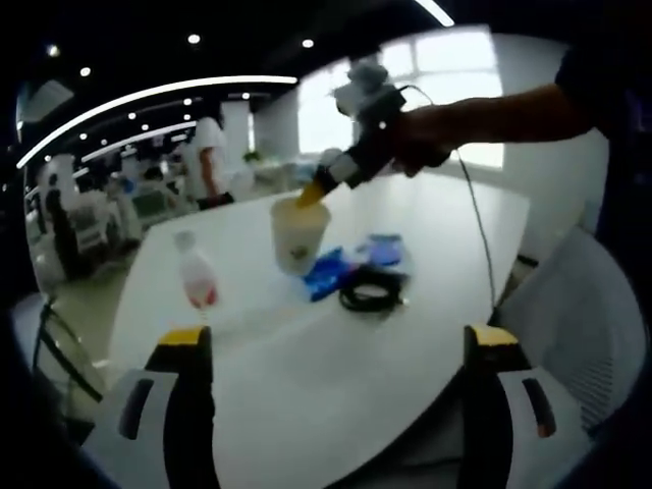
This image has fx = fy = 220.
What's the camera depth reading for the red label at pixel (196, 280)? Use mm. Return JSON.

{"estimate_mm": 246}

the depth at the point at (473, 306)? Use mm. Return JSON.

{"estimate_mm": 327}

camera to the white table at pixel (306, 397) distance pls
Use mm. Return JSON.

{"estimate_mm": 206}

From this vantage point, how far off is the point at (322, 109)? Use mm. Return JSON.

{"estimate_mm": 3706}

